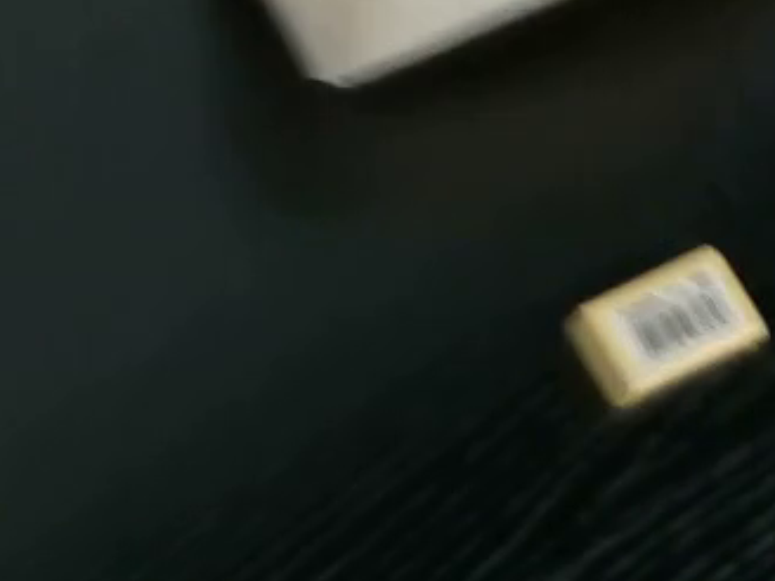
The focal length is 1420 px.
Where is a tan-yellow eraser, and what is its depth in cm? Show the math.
Pixel: (684, 317)
Opposite edges: (642, 278), (689, 375)
Span in pixels = √((689 - 642)² + (375 - 278)²) = 108 px
Actual span ≈ 2.4 cm
Depth = focal length × actual span / span in pixels = 1420 × 2.4 / 108 = 31.6 cm
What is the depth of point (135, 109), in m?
0.328
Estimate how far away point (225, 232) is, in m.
0.320
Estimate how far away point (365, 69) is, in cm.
32.3
